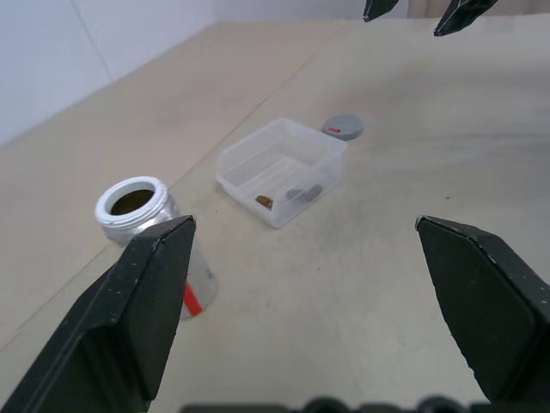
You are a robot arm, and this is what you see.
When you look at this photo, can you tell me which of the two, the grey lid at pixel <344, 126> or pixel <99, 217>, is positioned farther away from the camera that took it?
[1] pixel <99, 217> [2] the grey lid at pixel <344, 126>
[2] the grey lid at pixel <344, 126>

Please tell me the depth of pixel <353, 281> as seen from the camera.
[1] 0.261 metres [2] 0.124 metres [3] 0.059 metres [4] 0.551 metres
[1] 0.261 metres

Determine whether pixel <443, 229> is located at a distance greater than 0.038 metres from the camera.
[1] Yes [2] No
[1] Yes

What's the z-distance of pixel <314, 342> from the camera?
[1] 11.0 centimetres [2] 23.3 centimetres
[2] 23.3 centimetres

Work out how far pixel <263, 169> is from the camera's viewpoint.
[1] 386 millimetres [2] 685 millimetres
[1] 386 millimetres

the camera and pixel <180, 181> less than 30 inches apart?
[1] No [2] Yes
[2] Yes

